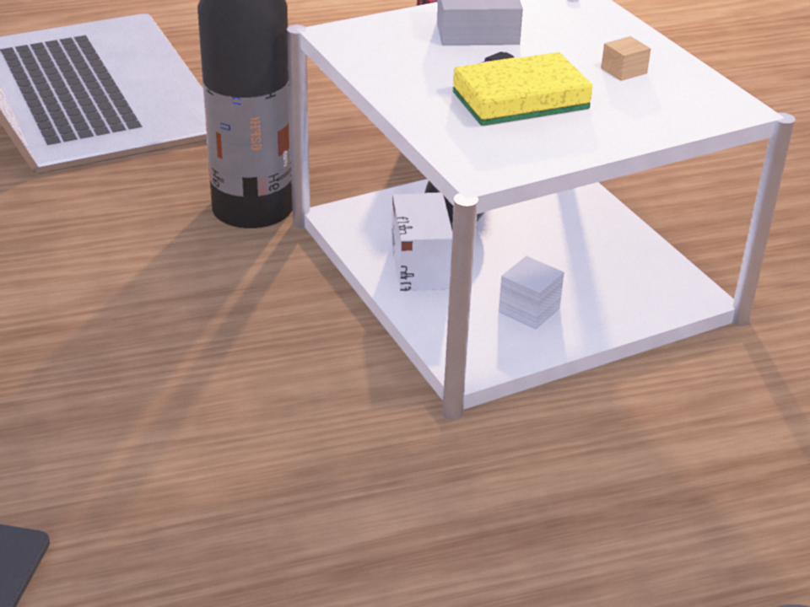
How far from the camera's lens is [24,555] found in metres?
1.026

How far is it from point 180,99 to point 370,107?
1.653 feet

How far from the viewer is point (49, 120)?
156.2 centimetres

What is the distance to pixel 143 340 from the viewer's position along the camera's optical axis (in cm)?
125.5

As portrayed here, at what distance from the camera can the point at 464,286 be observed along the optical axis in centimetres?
108.9

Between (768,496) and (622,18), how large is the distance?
501mm

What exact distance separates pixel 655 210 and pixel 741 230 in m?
0.095

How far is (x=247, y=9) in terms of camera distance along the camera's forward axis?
1271 mm

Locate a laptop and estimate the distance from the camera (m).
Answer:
(96,93), 1.616 m

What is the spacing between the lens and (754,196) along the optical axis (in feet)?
4.887

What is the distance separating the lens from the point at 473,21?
1254 millimetres

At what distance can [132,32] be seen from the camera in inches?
69.08

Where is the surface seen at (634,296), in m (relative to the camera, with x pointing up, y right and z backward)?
(0.007, 0.225, -1.303)

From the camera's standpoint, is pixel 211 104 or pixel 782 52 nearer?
pixel 211 104

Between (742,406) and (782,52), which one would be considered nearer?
(742,406)

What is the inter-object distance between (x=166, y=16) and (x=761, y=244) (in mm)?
943

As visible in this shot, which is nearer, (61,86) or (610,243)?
(610,243)

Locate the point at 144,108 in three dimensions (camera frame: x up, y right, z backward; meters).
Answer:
(0.233, -0.310, -1.591)
